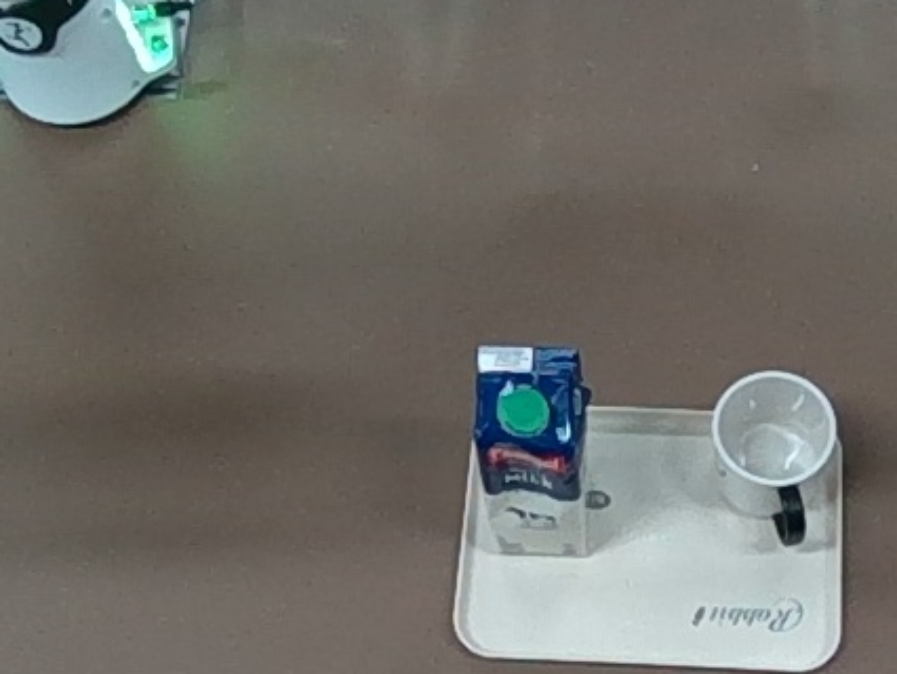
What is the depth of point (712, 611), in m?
1.105
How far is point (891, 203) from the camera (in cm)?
124.0
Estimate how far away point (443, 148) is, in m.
1.269
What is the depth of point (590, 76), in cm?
128.4
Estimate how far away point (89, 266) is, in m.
1.234
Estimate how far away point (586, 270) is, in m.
1.220
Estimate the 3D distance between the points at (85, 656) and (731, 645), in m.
0.516
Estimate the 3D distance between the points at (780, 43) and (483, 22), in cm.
27.9
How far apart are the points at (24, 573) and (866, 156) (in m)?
0.813
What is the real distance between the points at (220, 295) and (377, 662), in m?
0.371
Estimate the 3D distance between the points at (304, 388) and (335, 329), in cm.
6.1
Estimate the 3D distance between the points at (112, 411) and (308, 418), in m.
0.170
